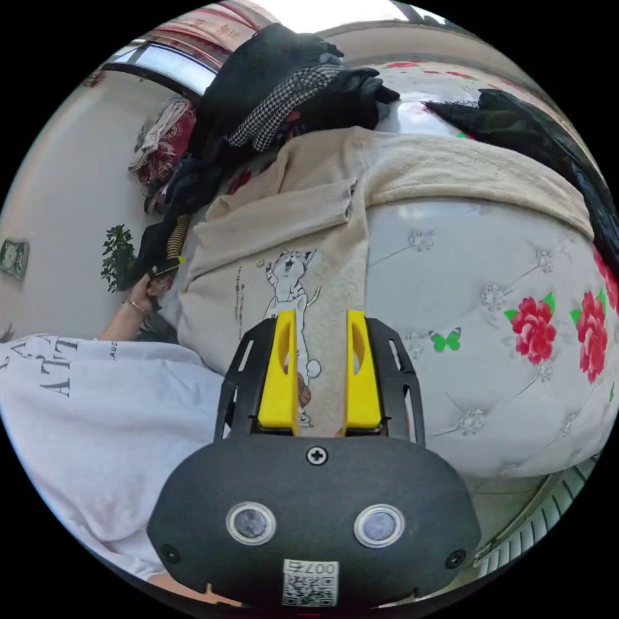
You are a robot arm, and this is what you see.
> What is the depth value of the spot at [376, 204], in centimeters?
Around 31.3 centimeters
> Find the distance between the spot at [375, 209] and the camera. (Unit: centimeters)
Around 31.4 centimeters
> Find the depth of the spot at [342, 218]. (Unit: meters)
Around 0.296 meters
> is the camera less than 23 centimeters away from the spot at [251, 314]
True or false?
False
